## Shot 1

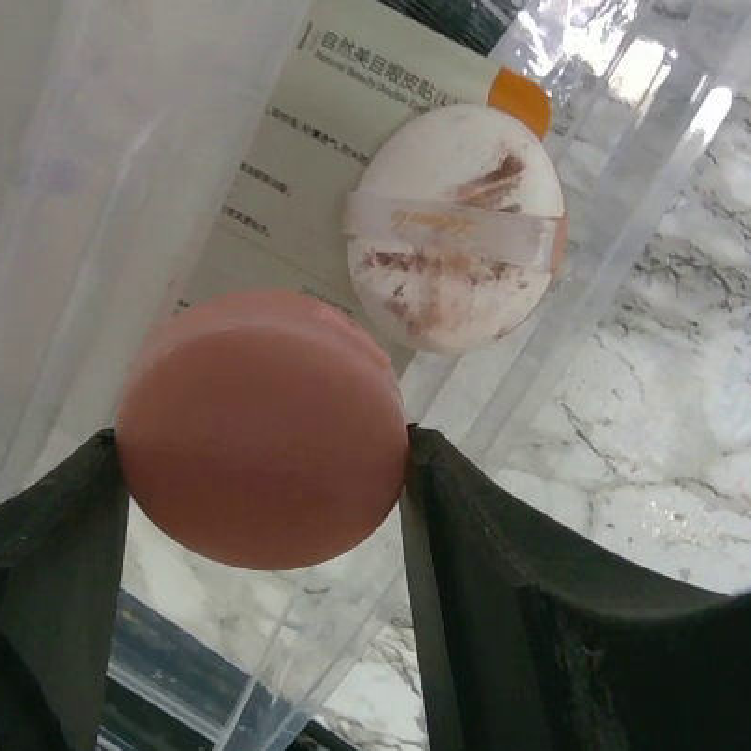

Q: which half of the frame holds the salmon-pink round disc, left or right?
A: Left
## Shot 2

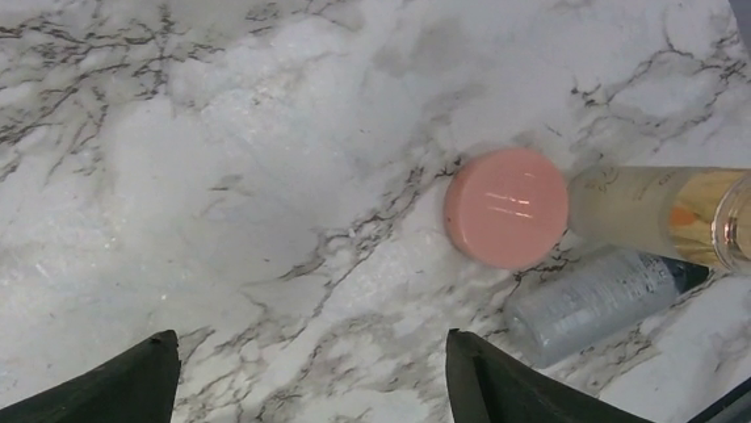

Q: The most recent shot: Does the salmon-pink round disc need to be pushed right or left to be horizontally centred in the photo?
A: Left
